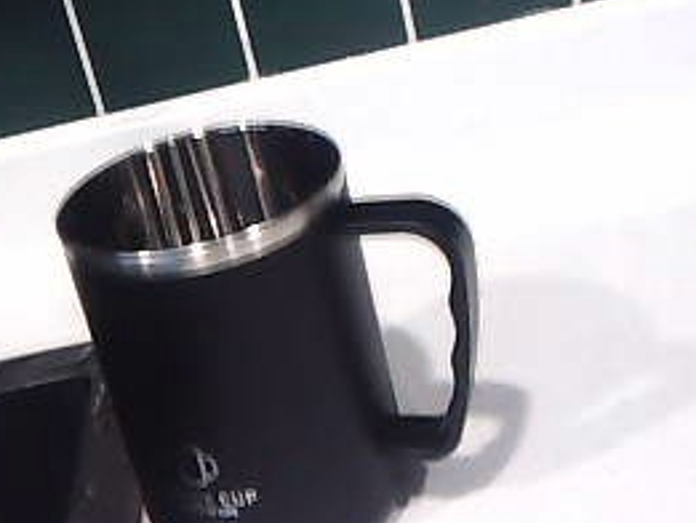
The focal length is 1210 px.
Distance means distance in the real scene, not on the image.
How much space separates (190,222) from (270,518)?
0.10 metres

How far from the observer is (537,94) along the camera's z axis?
584 millimetres

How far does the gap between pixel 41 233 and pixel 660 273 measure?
0.29m

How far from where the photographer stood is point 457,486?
386 mm

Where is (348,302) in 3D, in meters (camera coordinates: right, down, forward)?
(0.000, 0.011, 0.342)

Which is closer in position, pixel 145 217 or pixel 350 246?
pixel 350 246

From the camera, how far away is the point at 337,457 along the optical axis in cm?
34.8

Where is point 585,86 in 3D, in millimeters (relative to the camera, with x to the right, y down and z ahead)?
(111, -83, 584)

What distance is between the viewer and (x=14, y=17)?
55.2 centimetres

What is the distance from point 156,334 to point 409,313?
0.17 m

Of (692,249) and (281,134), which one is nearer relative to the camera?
(281,134)

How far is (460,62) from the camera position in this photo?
57.3 cm

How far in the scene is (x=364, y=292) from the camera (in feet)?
1.16

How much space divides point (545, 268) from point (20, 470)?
22.2 cm

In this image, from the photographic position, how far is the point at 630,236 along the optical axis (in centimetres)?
49.6

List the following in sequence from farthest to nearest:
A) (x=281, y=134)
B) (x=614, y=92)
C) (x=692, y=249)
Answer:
(x=614, y=92) > (x=692, y=249) > (x=281, y=134)

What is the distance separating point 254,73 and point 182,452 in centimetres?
27.3

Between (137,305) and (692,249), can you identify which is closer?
(137,305)

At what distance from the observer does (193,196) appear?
0.39 metres

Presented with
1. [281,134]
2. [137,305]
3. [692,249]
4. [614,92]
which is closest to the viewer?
[137,305]

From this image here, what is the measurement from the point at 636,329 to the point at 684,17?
19.7cm

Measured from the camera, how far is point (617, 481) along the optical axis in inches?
14.81

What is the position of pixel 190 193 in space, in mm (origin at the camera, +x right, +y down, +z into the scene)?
(-50, -21, 387)
